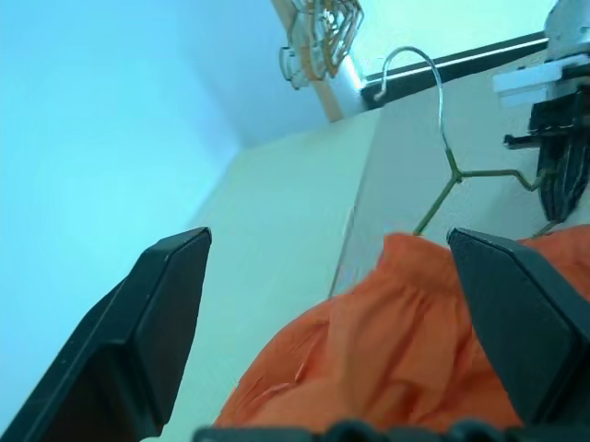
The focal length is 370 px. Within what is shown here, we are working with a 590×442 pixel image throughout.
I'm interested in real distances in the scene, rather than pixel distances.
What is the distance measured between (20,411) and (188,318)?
0.113 feet

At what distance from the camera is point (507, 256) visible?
0.258 feet

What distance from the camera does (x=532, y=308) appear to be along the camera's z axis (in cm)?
7.0

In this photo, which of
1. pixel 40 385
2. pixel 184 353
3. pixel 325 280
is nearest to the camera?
pixel 40 385

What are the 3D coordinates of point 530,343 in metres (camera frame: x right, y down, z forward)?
(0.046, 0.024, 0.071)

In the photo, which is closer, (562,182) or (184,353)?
(184,353)

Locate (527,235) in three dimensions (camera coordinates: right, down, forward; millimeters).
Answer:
(216, 13, 335)

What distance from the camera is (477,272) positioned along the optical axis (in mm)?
93

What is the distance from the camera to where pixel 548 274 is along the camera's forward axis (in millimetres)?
72

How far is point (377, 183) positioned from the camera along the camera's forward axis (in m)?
0.58

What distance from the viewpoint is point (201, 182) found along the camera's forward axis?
0.85 m

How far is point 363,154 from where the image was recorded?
0.68m

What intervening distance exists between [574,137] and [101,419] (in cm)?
36.7

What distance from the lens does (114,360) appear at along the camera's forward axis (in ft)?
0.20

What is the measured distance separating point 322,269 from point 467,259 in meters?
0.40

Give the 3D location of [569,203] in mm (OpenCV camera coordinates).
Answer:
(243, -16, 318)

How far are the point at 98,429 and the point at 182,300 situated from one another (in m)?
0.03

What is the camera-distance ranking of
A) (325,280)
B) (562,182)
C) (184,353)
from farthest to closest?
(325,280)
(562,182)
(184,353)

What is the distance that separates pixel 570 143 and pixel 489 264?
0.950 ft

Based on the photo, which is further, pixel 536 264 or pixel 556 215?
pixel 556 215

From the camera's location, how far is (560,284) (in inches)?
2.72

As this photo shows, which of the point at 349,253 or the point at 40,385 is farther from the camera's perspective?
the point at 349,253
